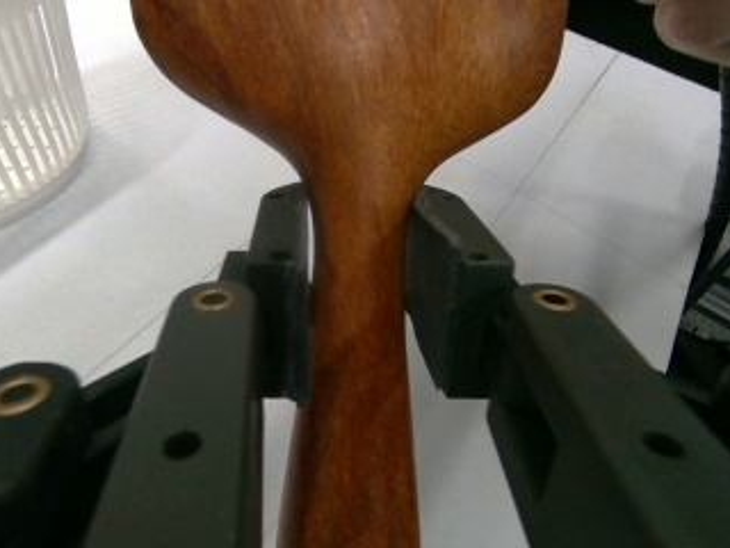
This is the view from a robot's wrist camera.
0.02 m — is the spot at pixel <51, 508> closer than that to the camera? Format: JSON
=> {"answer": false}
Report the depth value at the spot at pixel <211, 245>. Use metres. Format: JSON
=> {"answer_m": 0.238}
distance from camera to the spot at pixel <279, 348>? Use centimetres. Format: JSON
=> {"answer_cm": 8.4}
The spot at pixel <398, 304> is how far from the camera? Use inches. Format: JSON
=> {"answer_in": 3.8}
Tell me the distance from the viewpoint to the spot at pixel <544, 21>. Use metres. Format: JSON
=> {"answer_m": 0.092}
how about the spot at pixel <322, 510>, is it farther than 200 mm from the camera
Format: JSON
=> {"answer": false}
